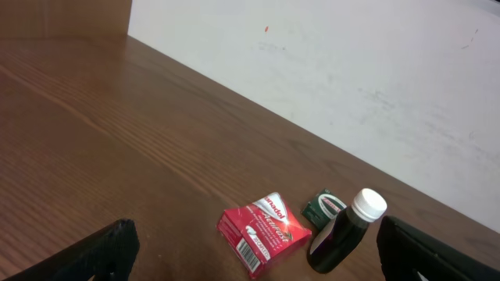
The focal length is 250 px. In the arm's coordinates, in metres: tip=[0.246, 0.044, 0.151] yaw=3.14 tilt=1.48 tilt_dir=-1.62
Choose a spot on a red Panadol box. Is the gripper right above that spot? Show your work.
Red Panadol box: pixel (261, 229)
Where the gripper would land: below the picture
Error right in the picture ≈ 0.067 m
Error up in the picture ≈ 0.117 m
Picture right, in the arm's axes = (cos(yaw), sin(yaw)) = (cos(3.14), sin(3.14)) = (-1.000, 0.002)
Picture up, in the arm's axes = (-sin(yaw), cos(yaw)) = (-0.002, -1.000)
Move = error right × picture right + error up × picture up = 0.067 × (-1.000, 0.002) + 0.117 × (-0.002, -1.000) = (-0.067, -0.117) m
Target = tip + move = (0.246, 0.044) + (-0.067, -0.117) = (0.179, -0.073) m
Distance to move = √((-0.067)² + (-0.117)²) = 0.135 m
Lined up (within 0.02 m)? 0.135 ≥ 0.02, so no
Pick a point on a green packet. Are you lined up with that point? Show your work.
Green packet: pixel (323, 207)
Where the gripper would land: below the picture
Error right in the picture ≈ 0.171 m
Error up in the picture ≈ 0.193 m
Picture right, in the arm's axes = (cos(yaw), sin(yaw)) = (cos(3.14), sin(3.14)) = (-1.000, 0.002)
Picture up, in the arm's axes = (-sin(yaw), cos(yaw)) = (-0.002, -1.000)
Move = error right × picture right + error up × picture up = 0.171 × (-1.000, 0.002) + 0.193 × (-0.002, -1.000) = (-0.171, -0.193) m
Target = tip + move = (0.246, 0.044) + (-0.171, -0.193) = (0.075, -0.149) m
Distance to move = √((-0.171)² + (-0.193)²) = 0.258 m
Lined up (within 0.02 m)? 0.258 ≥ 0.02, so no
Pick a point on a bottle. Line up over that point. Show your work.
Bottle: pixel (339, 237)
Where the gripper would land: below the picture
Error right in the picture ≈ 0.150 m
Error up in the picture ≈ 0.114 m
Picture right, in the arm's axes = (cos(yaw), sin(yaw)) = (cos(3.14), sin(3.14)) = (-1.000, 0.002)
Picture up, in the arm's axes = (-sin(yaw), cos(yaw)) = (-0.002, -1.000)
Move = error right × picture right + error up × picture up = 0.150 × (-1.000, 0.002) + 0.114 × (-0.002, -1.000) = (-0.150, -0.114) m
Target = tip + move = (0.246, 0.044) + (-0.150, -0.114) = (0.096, -0.070) m
Distance to move = √((-0.150)² + (-0.114)²) = 0.188 m
Lined up to begin with (within 0.02 m)? 0.188 ≥ 0.02, so no
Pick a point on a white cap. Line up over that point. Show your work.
White cap: pixel (369, 204)
Where the gripper would land: below the picture
Error right in the picture ≈ 0.155 m
Error up in the picture ≈ 0.121 m
Picture right, in the arm's axes = (cos(yaw), sin(yaw)) = (cos(3.14), sin(3.14)) = (-1.000, 0.002)
Picture up, in the arm's axes = (-sin(yaw), cos(yaw)) = (-0.002, -1.000)
Move = error right × picture right + error up × picture up = 0.155 × (-1.000, 0.002) + 0.121 × (-0.002, -1.000) = (-0.155, -0.121) m
Target = tip + move = (0.246, 0.044) + (-0.155, -0.121) = (0.091, -0.077) m
Distance to move = √((-0.155)² + (-0.121)²) = 0.197 m
Lined up to begin with (within 0.02 m)? 0.197 ≥ 0.02, so no
